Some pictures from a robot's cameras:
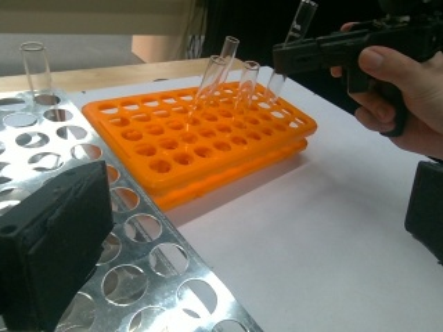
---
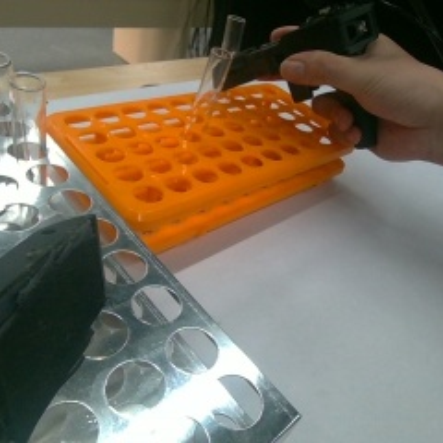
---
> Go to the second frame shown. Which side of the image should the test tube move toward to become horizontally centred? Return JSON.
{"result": "right"}
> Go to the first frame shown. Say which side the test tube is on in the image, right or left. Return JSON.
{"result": "left"}
